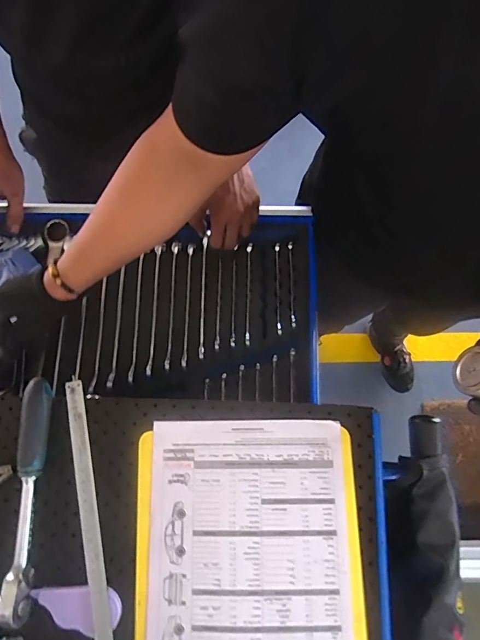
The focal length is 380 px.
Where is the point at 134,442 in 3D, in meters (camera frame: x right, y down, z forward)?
(-0.121, 0.140, 0.440)

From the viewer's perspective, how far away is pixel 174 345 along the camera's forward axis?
61.3 centimetres

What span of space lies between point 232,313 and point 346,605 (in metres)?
0.402

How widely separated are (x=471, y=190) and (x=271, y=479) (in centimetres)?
49.4

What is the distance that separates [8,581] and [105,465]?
0.455 feet

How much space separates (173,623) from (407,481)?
0.299 meters

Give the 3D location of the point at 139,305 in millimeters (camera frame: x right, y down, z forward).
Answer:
(-162, -23, 618)

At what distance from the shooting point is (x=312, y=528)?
0.414m

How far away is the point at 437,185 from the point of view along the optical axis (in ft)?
1.868

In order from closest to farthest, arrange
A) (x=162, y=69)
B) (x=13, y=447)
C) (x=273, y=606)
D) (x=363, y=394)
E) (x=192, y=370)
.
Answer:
(x=273, y=606)
(x=13, y=447)
(x=162, y=69)
(x=192, y=370)
(x=363, y=394)

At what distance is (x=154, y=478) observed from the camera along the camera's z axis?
1.410 feet

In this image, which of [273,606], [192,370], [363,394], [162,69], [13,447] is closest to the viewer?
[273,606]

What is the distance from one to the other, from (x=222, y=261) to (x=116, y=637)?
491mm

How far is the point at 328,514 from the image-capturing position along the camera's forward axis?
0.416m

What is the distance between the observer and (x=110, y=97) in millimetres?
494

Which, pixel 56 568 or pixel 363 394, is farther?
pixel 363 394

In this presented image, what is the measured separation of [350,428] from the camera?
0.436 m

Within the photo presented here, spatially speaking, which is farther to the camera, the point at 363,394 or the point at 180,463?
the point at 363,394

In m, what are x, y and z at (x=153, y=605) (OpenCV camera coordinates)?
(-0.091, 0.299, 0.402)

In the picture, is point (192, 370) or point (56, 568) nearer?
point (56, 568)

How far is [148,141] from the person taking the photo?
0.411 metres

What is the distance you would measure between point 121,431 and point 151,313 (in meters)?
0.225

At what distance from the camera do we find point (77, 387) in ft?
1.397
